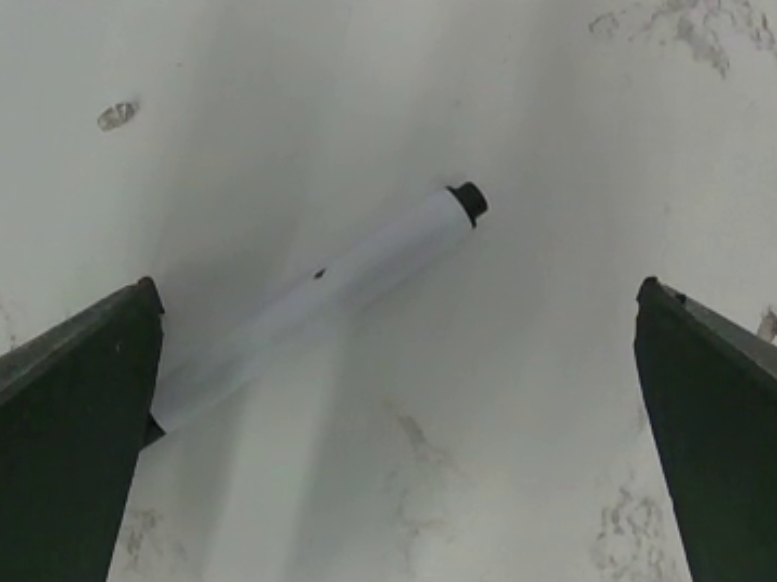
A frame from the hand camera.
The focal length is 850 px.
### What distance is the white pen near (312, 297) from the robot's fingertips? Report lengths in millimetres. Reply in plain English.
I estimate 20mm.

